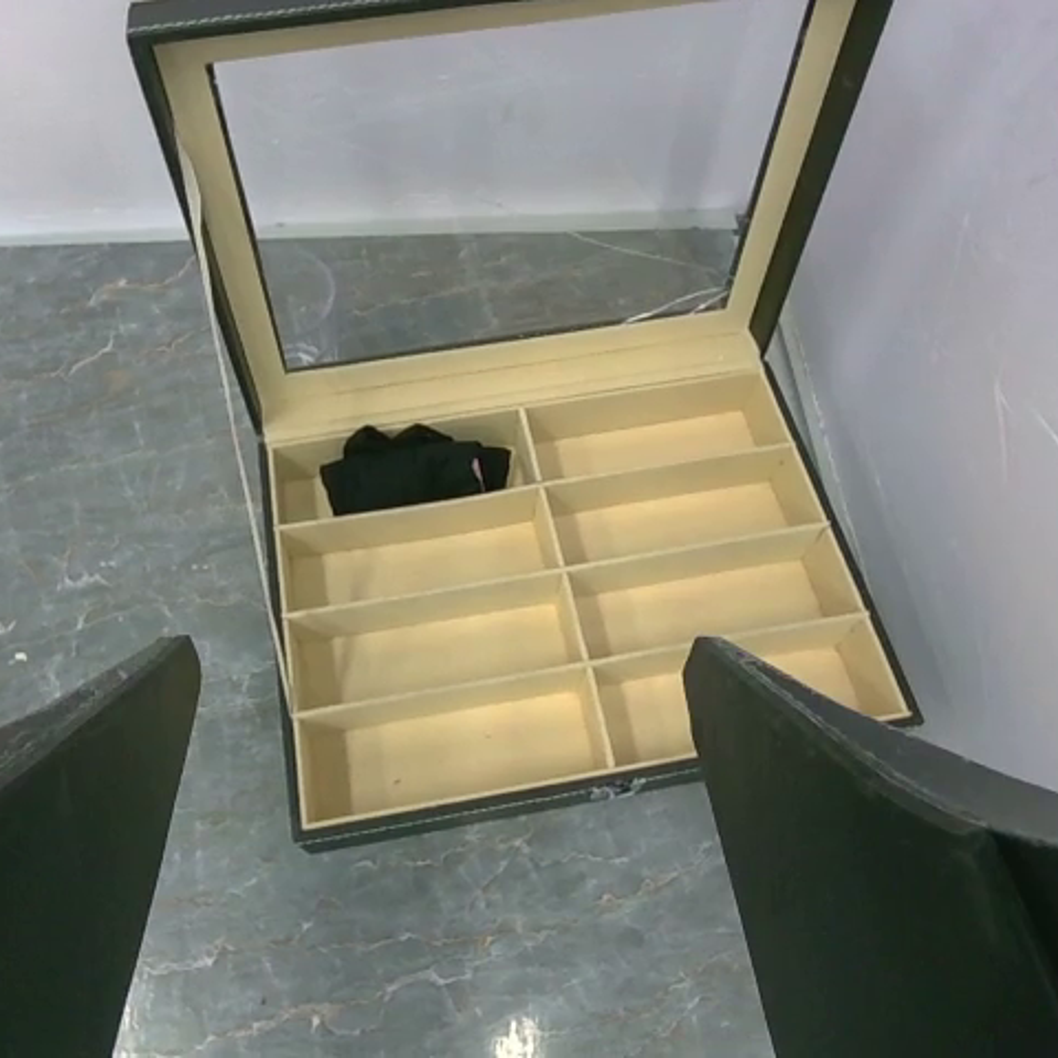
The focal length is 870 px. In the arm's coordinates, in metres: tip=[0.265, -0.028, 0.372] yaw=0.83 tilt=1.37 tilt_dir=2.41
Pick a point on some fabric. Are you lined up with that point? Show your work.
Fabric: at (408, 468)
Going straight down, the gripper lands at: (462, 893)
Offset right in the picture ~ -0.030 m
Offset up in the picture ~ 0.238 m
Picture right, in the arm's axes = (cos(yaw), sin(yaw)) = (cos(0.83), sin(0.83)) = (0.675, 0.738)
Picture up, in the arm's axes = (-sin(yaw), cos(yaw)) = (-0.738, 0.675)
Move = offset right * picture right + offset up * picture up = -0.030 * (0.675, 0.738) + 0.238 * (-0.738, 0.675) = (-0.196, 0.139) m
New position = tip + move = (0.265, -0.028) + (-0.196, 0.139) = (0.069, 0.111) m
Distance to move = sqrt((-0.196)**2 + 0.139**2) = 0.240 m
Lined up (within 0.02 m)? 0.240 >= 0.02, so no
